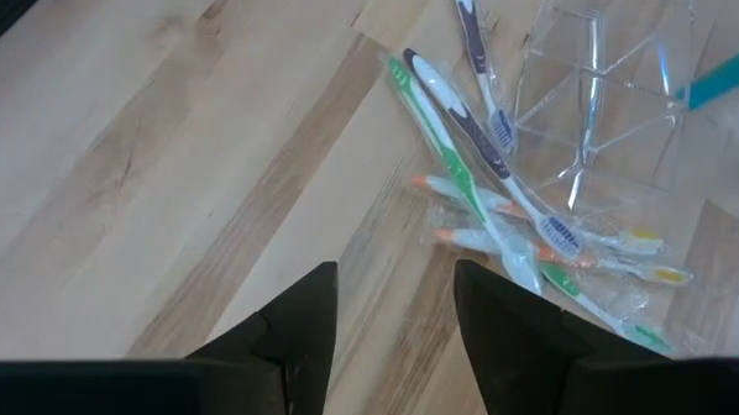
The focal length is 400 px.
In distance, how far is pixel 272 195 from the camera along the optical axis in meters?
0.263

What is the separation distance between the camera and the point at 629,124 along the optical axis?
1.035 ft

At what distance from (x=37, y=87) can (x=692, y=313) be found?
0.476 meters

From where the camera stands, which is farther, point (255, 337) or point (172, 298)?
point (172, 298)

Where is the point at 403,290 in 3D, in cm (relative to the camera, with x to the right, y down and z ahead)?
(2.2, 5.4, 26.1)

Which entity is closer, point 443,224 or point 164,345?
point 164,345

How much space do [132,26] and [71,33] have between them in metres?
0.040

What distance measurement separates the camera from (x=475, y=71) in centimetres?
30.4

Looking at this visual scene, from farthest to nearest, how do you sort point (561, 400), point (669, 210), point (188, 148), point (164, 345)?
point (669, 210) → point (188, 148) → point (164, 345) → point (561, 400)

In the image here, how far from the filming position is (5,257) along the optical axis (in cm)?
23.3

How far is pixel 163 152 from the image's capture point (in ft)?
0.851

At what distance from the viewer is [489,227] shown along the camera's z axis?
0.256m

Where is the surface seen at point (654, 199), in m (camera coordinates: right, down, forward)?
(0.216, -0.006, 0.303)

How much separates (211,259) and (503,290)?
0.208m

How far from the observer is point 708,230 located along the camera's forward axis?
0.303 meters

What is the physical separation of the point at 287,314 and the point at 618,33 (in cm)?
38.2

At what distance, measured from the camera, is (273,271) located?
0.253 m

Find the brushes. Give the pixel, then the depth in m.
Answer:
[480, 141], 0.277 m
